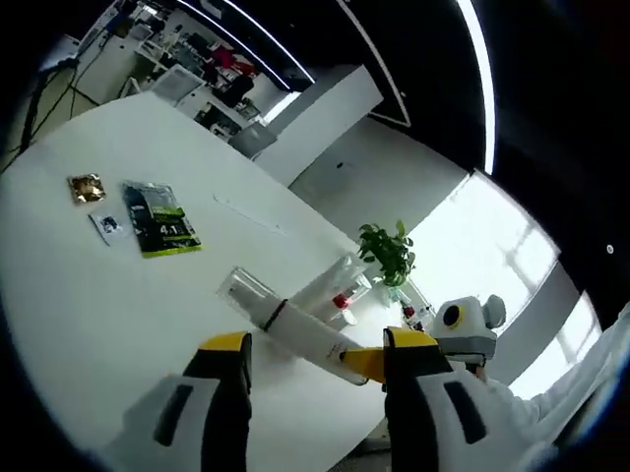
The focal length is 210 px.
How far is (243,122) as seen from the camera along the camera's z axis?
2246mm

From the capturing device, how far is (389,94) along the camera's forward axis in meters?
2.71

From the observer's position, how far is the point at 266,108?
450.3cm

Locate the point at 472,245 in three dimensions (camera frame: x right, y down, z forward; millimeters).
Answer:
(1865, 113, 2048)

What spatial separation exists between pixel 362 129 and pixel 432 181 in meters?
1.87

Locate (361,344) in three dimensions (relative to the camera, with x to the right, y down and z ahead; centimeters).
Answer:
(11.4, 29.3, 50.0)

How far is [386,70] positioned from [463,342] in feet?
10.38

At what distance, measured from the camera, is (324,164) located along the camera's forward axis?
3.80m

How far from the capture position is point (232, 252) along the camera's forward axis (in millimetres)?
373

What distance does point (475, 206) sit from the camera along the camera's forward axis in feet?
7.04

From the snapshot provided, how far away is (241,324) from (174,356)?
12.3 cm

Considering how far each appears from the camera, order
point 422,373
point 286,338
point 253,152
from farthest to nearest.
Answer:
point 253,152 → point 286,338 → point 422,373

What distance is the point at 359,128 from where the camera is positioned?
370.4 cm

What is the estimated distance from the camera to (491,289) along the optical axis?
173.5cm

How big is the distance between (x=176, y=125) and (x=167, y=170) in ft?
1.20

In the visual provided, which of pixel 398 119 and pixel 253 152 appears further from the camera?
pixel 398 119

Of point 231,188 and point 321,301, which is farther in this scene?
point 231,188

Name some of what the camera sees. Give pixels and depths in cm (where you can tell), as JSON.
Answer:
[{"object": "white desk", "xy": [79, 295]}, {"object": "small card", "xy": [108, 226]}, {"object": "small plant", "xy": [387, 251], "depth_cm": 104.1}, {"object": "brown sachet", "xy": [86, 188]}, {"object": "green packet", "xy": [162, 218], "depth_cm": 26.1}]
